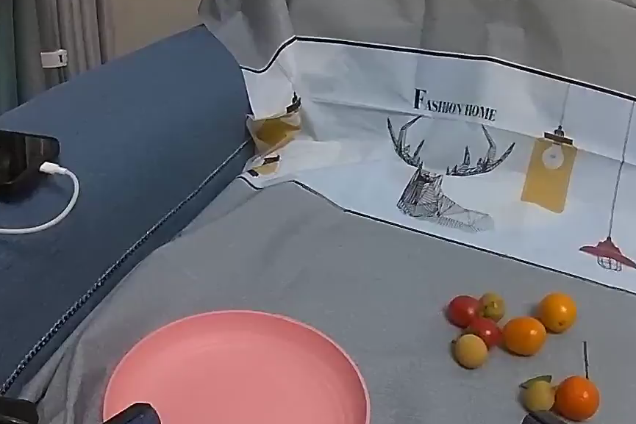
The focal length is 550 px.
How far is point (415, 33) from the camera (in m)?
0.691
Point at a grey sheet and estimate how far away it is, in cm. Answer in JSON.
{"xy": [420, 245], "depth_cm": 62.0}
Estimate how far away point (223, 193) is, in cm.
66.4
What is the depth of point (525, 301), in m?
0.551
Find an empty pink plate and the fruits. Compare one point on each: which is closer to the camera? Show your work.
Empty pink plate: pixel (236, 411), depth ≈ 41.0 cm
Fruits: pixel (523, 336), depth ≈ 48.5 cm
Comparison: 41.0 < 48.5
Answer: empty pink plate
